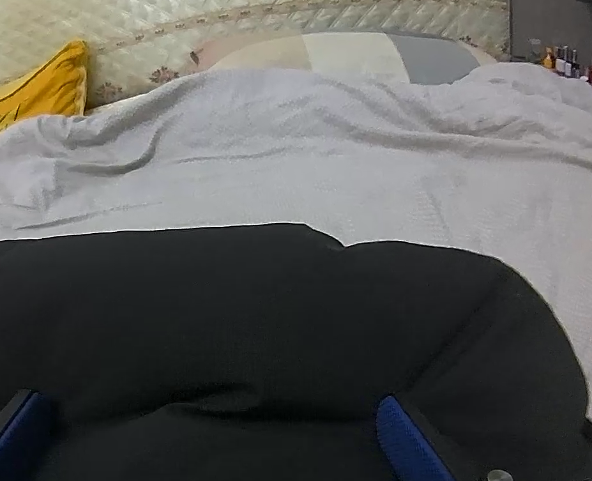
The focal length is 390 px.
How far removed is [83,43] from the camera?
0.772 m

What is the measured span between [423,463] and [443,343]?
52mm

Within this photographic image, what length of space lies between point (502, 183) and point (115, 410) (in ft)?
1.360

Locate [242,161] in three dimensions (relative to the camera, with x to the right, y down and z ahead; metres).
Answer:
(-0.063, -0.096, 0.466)

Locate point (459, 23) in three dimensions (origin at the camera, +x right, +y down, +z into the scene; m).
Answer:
(0.452, -0.557, 0.841)

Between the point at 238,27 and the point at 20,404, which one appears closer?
the point at 20,404

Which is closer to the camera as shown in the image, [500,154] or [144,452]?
[144,452]

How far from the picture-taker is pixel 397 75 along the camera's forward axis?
60.1 centimetres

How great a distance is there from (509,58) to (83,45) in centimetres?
112.6

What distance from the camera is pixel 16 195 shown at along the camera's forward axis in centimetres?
42.1

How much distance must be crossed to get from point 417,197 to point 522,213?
114mm

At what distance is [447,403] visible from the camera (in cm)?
11.7

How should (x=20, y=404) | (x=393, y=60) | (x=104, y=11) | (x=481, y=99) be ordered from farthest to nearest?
1. (x=104, y=11)
2. (x=393, y=60)
3. (x=481, y=99)
4. (x=20, y=404)

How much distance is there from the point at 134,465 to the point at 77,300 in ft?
0.186

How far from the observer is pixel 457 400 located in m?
0.118

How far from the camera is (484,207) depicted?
35.6 centimetres

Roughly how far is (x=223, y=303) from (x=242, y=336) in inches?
0.50

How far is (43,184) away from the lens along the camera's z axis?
0.433 metres

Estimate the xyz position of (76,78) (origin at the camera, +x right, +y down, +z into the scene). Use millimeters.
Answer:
(-497, -407, 774)

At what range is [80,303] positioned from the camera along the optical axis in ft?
0.363

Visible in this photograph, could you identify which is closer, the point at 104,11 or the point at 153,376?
the point at 153,376

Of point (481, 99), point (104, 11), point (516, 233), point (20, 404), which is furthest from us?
point (104, 11)

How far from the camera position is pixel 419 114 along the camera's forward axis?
0.468 meters
